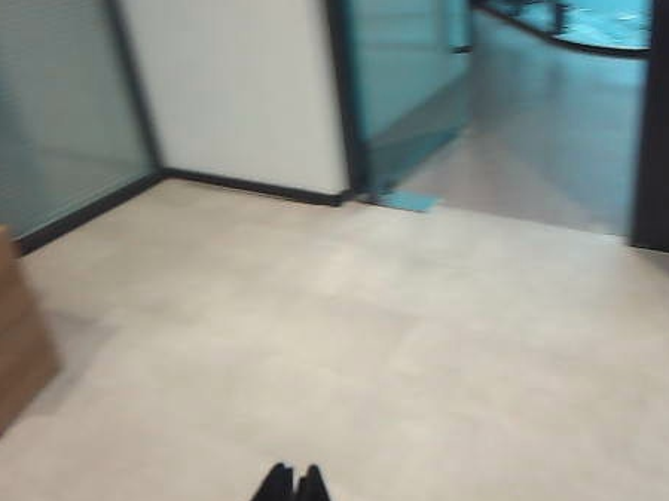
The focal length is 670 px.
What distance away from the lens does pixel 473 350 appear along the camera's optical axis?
181.5 centimetres

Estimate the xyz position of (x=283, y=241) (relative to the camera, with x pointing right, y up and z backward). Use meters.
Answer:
(-0.189, 0.033, -2.495)

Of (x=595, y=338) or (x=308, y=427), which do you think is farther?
(x=595, y=338)

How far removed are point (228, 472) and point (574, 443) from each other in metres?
0.77

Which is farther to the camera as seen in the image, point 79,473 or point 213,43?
point 213,43

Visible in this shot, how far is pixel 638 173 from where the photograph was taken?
207.9cm

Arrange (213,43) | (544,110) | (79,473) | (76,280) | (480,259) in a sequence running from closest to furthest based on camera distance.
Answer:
(79,473), (480,259), (76,280), (213,43), (544,110)

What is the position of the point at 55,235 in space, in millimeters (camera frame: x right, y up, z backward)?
(-1109, 61, -2754)

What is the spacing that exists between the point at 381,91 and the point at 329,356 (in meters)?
1.21

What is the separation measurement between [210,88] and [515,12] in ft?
9.10

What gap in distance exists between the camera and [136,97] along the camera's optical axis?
3.01 meters

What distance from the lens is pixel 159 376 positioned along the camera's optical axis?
1.88 meters

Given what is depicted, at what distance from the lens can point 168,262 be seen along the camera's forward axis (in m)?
2.46

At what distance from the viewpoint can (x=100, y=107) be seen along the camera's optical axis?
112.81 inches

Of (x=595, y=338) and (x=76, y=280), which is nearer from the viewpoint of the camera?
(x=595, y=338)

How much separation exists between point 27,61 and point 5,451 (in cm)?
150.4

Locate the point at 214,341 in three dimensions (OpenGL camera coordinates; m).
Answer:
(-0.348, -0.264, -1.998)

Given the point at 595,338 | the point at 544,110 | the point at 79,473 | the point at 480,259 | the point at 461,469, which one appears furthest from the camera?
the point at 544,110

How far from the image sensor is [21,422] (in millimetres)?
1785

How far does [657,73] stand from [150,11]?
1927 mm

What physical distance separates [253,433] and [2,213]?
1.52 m

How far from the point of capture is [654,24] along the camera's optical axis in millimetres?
1847

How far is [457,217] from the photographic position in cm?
251.0
